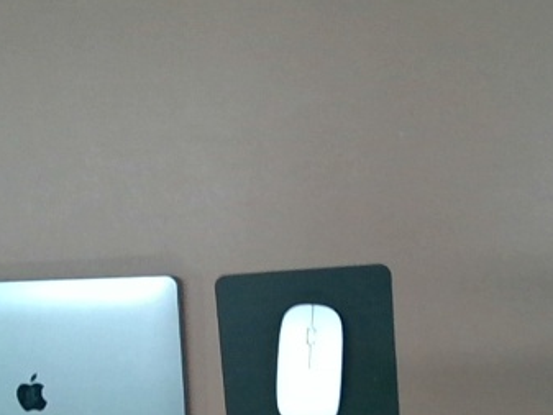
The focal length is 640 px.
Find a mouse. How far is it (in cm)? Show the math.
Location: (310, 364)
Edges: (278, 364), (342, 367)
Apparent span = √((342 − 278)² + (367 − 364)²) = 64 px
Actual span ≈ 5.9 cm
Depth = focal length × actual span ÷ apparent span = 640 × 5.9 ÷ 64 = 59.0 cm
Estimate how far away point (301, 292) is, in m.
0.595
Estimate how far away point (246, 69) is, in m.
0.580
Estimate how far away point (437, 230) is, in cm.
58.1
